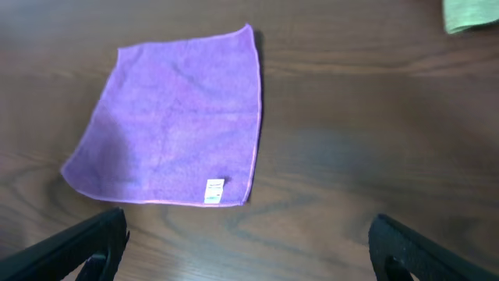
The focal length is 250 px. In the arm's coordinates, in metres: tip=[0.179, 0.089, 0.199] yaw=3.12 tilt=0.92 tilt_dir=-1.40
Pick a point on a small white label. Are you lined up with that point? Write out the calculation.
Small white label: pixel (214, 191)
Going straight down, the gripper lands at: (293, 256)
Gap right in the picture: about -0.095 m
Gap up in the picture: about 0.076 m
Picture right, in the arm's axes = (cos(yaw), sin(yaw)) = (cos(3.12), sin(3.12)) = (-1.000, 0.022)
Picture up, in the arm's axes = (-sin(yaw), cos(yaw)) = (-0.022, -1.000)
Move = gap right * picture right + gap up * picture up = -0.095 * (-1.000, 0.022) + 0.076 * (-0.022, -1.000) = (0.093, -0.078) m
New position = tip + move = (0.179, 0.089) + (0.093, -0.078) = (0.272, 0.011) m
Length of the move = sqrt(0.093^2 + (-0.078)^2) = 0.121 m
Lined up (within 0.02 m)? 0.121 >= 0.02, so no
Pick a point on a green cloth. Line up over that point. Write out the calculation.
Green cloth: pixel (466, 12)
Going straight down, the gripper lands at: (293, 256)
Gap right in the picture: about 0.249 m
Gap up in the picture: about 0.286 m
Picture right, in the arm's axes = (cos(yaw), sin(yaw)) = (cos(3.12), sin(3.12)) = (-1.000, 0.022)
Picture up, in the arm's axes = (-sin(yaw), cos(yaw)) = (-0.022, -1.000)
Move = gap right * picture right + gap up * picture up = 0.249 * (-1.000, 0.022) + 0.286 * (-0.022, -1.000) = (-0.255, -0.281) m
New position = tip + move = (0.179, 0.089) + (-0.255, -0.281) = (-0.076, -0.192) m
Length of the move = sqrt((-0.255)^2 + (-0.281)^2) = 0.379 m
Lined up before moving (within 0.02 m)? 0.379 >= 0.02, so no
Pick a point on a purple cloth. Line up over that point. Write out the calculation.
Purple cloth: pixel (170, 137)
Going straight down, the gripper lands at: (293, 256)
Gap right in the picture: about -0.168 m
Gap up in the picture: about 0.160 m
Picture right, in the arm's axes = (cos(yaw), sin(yaw)) = (cos(3.12), sin(3.12)) = (-1.000, 0.022)
Picture up, in the arm's axes = (-sin(yaw), cos(yaw)) = (-0.022, -1.000)
Move = gap right * picture right + gap up * picture up = -0.168 * (-1.000, 0.022) + 0.160 * (-0.022, -1.000) = (0.164, -0.164) m
New position = tip + move = (0.179, 0.089) + (0.164, -0.164) = (0.343, -0.075) m
Length of the move = sqrt(0.164^2 + (-0.164)^2) = 0.232 m
Lined up before moving (within 0.02 m)? 0.232 >= 0.02, so no
